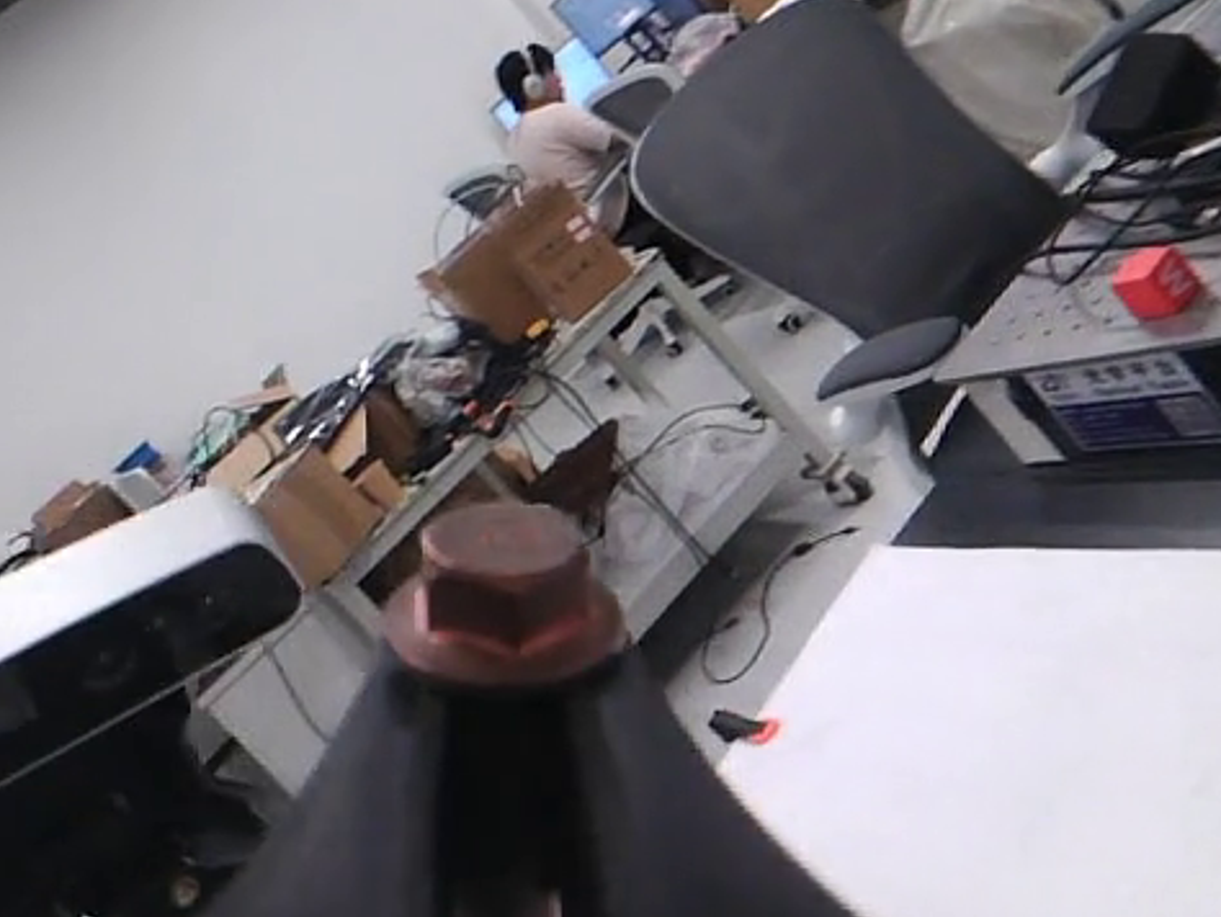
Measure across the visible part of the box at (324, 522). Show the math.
True size ≈ 21.2 cm
Opposite edges: (282, 465), (349, 557)
Apparent size = √((349 - 282)² + (557 - 465)²) = 114 px
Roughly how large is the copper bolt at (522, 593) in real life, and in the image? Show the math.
True size ≈ 1.8 cm
Opposite edges: (394, 600), (605, 589)
Apparent size = √((605 - 394)² + (600 - 589)²) = 211 px
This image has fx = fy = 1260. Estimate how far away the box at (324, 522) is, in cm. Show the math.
Depth = focal length · true size / apparent size = 1260 · 21.2 / 114 = 234.3 cm
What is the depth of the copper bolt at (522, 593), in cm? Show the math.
Depth = focal length · true size / apparent size = 1260 · 1.8 / 211 = 10.7 cm
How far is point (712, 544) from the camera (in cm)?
284.3
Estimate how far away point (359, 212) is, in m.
4.062
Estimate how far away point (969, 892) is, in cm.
57.3
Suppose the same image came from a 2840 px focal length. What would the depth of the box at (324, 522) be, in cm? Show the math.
Depth = focal length · true size / apparent size = 2840 · 21.2 / 114 = 528.1 cm
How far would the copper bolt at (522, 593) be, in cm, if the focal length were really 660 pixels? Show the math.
Depth = focal length · true size / apparent size = 660 · 1.8 / 211 = 5.6 cm
